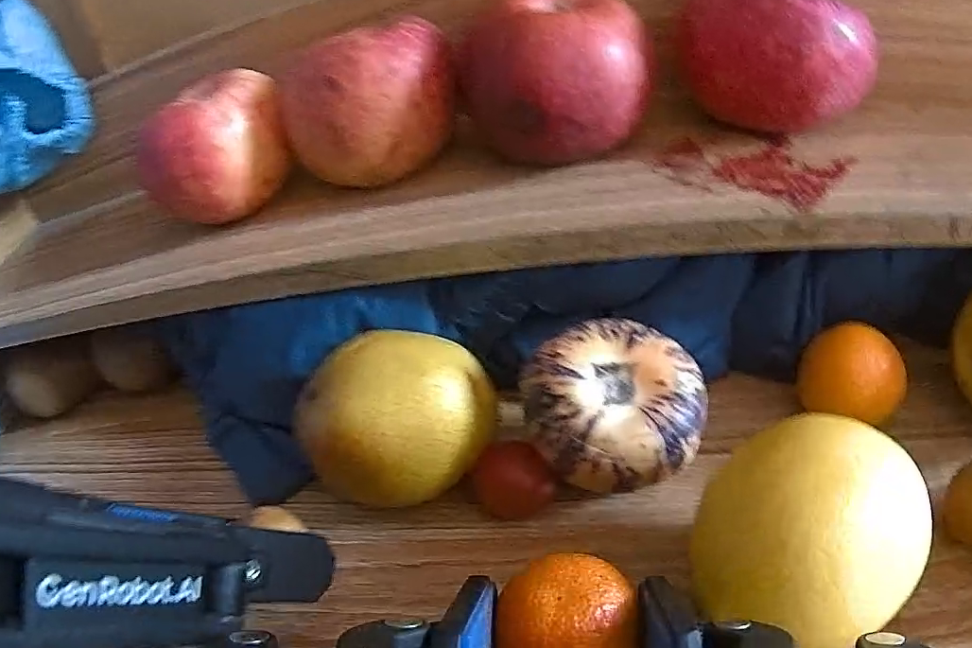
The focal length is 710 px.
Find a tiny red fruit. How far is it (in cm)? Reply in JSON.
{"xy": [513, 482], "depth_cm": 20.7}
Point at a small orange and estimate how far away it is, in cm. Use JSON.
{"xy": [566, 620], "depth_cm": 12.9}
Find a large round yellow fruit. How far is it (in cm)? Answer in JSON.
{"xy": [813, 530], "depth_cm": 14.3}
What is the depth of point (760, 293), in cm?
22.8
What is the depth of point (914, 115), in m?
0.228
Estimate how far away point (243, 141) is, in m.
0.222
